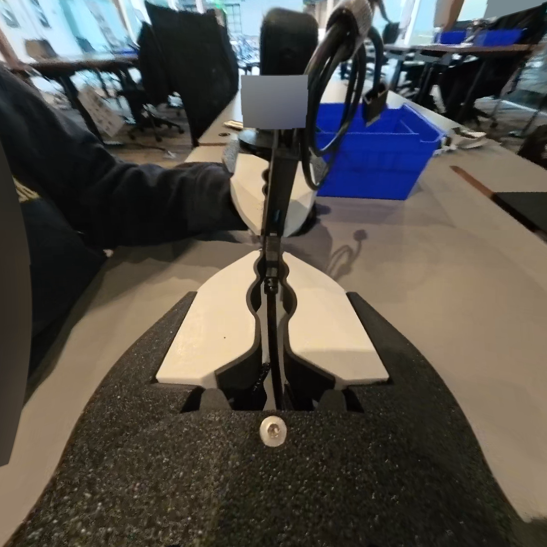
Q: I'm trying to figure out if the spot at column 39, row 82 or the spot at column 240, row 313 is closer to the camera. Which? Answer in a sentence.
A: Looking at the spot at column 39, row 82 and the spot at column 240, row 313, the camera sits closer to the spot at column 240, row 313.
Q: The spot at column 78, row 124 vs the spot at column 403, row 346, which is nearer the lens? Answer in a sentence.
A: Between the spot at column 403, row 346 and the spot at column 78, row 124, the nearer to the camera turns out to be the spot at column 403, row 346.
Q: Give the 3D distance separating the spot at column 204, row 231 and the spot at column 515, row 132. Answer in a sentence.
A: Between the spot at column 204, row 231 and the spot at column 515, row 132, the distance is 4217 millimeters.
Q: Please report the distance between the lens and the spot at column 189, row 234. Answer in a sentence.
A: The depth of the spot at column 189, row 234 is 327 millimeters.
